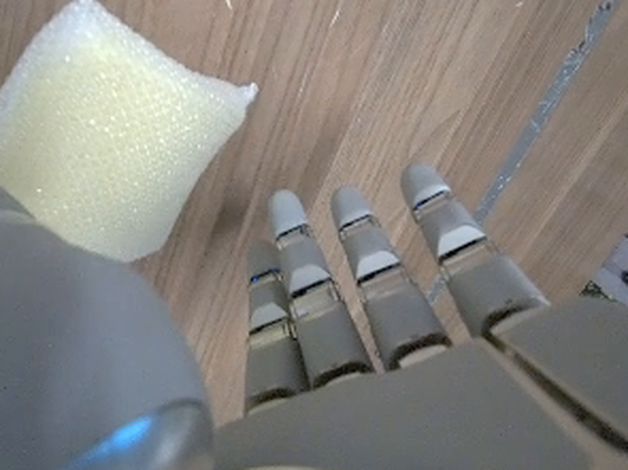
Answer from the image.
(1) Which sits closer to the camera, the surface at (420, 86) or the surface at (588, 254), in this frame?
Options: the surface at (420, 86) | the surface at (588, 254)
Solution: the surface at (420, 86)
(2) Checking: how far is the surface at (335, 90) from my camera right now?
Options: 144 mm | 238 mm
Solution: 238 mm
(3) Does the surface at (228, 52) sit beyond the 100 mm mark from the camera?
Options: Yes | No
Solution: Yes
(4) Which of the surface at (147, 275) and the surface at (326, 200) is the camera farther from?
Options: the surface at (326, 200) | the surface at (147, 275)
Solution: the surface at (326, 200)
(5) What depth would a depth sensor at the camera report for the surface at (371, 37)?
Options: 818 mm | 437 mm | 234 mm | 1531 mm
Solution: 234 mm
(6) The surface at (371, 37) and the surface at (147, 275): distance?
Options: 47 mm | 152 mm | 103 mm | 70 mm
Solution: 152 mm
(7) How much distance lies between the surface at (420, 86) and the surface at (326, 200), point to point?
Options: 144 mm | 75 mm | 39 mm
Solution: 75 mm
